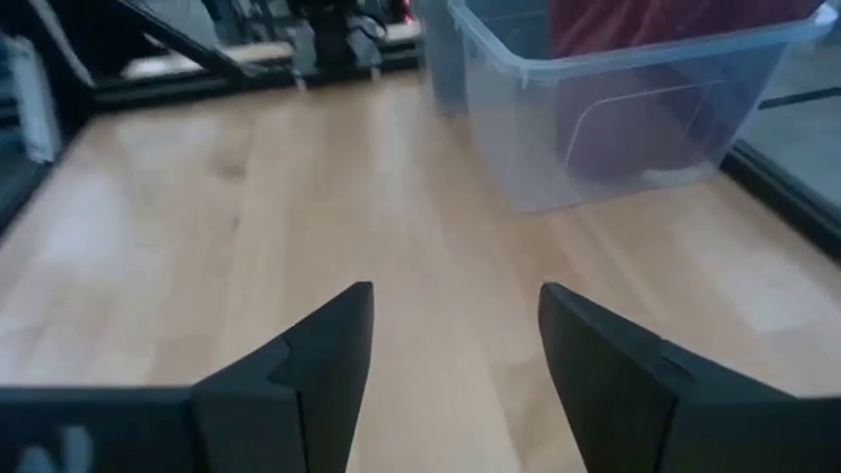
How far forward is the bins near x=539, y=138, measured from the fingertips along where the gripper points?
9.5 in

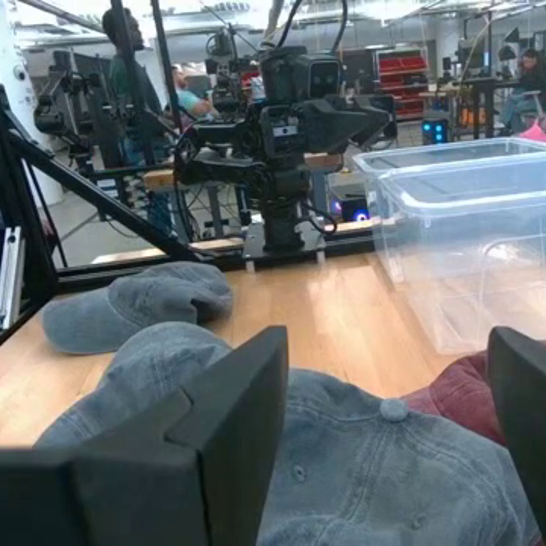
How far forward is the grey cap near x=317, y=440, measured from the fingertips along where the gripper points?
4.4 in

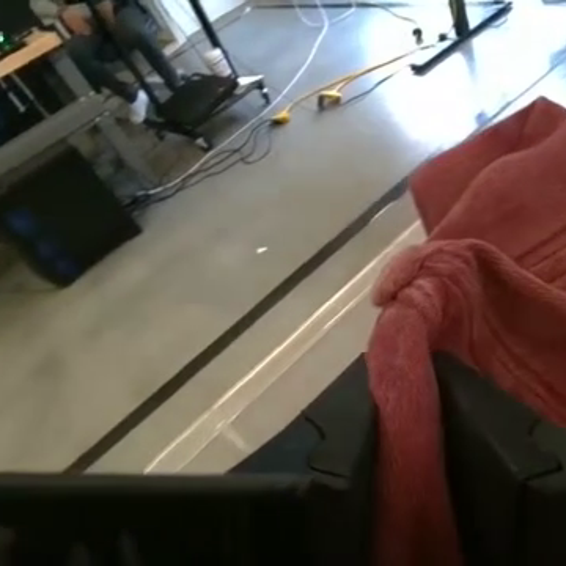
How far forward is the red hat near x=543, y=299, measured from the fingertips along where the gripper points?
0.7 in

